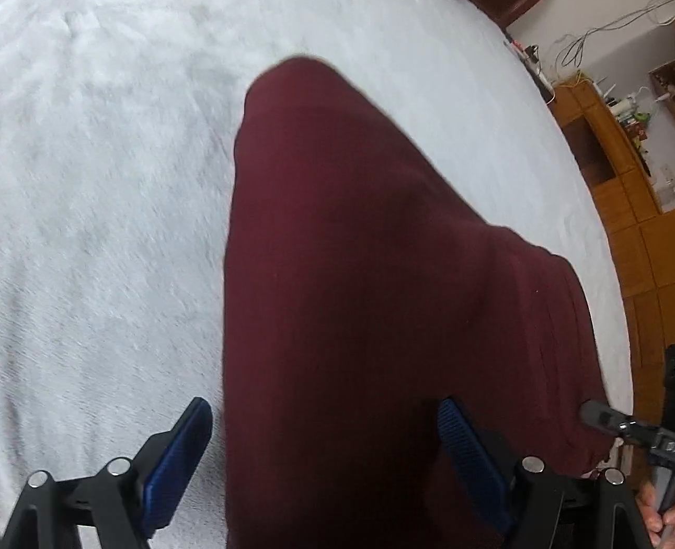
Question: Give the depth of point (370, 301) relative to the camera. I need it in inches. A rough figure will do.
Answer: 5

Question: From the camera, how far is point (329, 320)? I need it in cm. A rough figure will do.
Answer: 11

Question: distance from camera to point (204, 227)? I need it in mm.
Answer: 125

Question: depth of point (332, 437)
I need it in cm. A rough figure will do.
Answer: 9

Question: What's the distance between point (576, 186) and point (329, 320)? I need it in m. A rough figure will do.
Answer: 0.78

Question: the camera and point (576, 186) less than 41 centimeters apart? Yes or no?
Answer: No.

